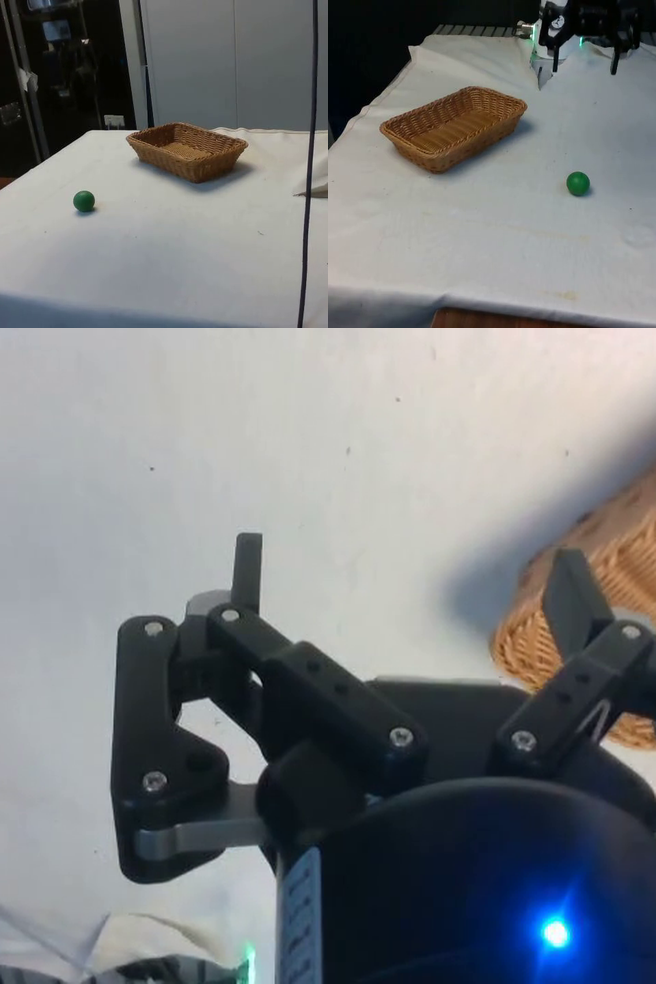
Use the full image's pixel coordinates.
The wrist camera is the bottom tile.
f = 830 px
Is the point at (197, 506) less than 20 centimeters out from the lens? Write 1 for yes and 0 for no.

0

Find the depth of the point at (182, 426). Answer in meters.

Its depth is about 0.468 meters.

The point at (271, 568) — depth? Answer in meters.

Around 0.539 meters.

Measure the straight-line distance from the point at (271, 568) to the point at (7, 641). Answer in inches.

roughly 7.6 inches

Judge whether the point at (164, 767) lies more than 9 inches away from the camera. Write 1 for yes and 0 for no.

0

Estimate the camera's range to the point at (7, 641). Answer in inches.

22.5 inches or so.

